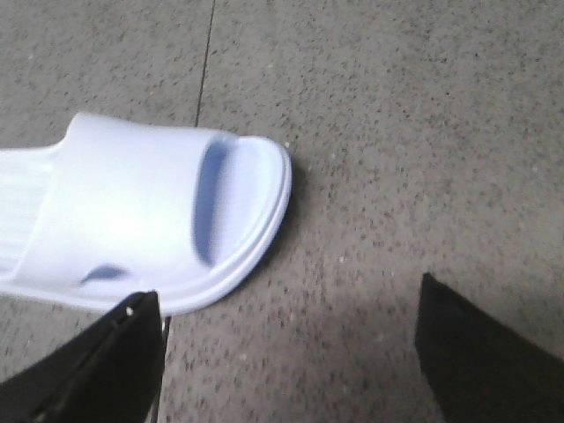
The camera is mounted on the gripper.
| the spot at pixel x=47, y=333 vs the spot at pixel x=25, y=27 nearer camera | The spot at pixel x=47, y=333. |
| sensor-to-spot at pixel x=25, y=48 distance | 39 centimetres. |
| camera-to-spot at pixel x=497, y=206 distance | 25 centimetres. |
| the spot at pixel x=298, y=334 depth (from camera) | 23 centimetres. |
